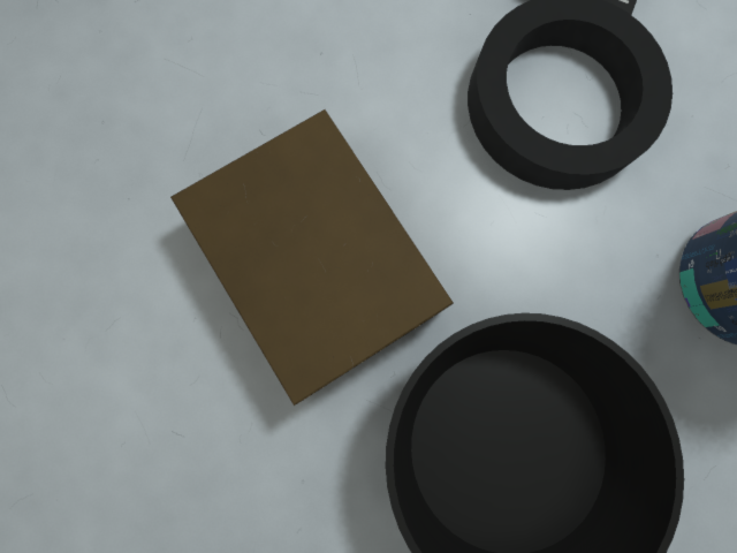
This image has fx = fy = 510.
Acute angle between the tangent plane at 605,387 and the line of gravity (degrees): 20
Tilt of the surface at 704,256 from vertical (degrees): 0
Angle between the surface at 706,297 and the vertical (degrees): 0
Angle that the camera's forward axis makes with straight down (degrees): 10
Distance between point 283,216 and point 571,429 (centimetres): 18.3
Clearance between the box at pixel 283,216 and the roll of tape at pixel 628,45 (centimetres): 7.4
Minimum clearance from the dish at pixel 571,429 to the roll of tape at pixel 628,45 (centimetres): 8.4
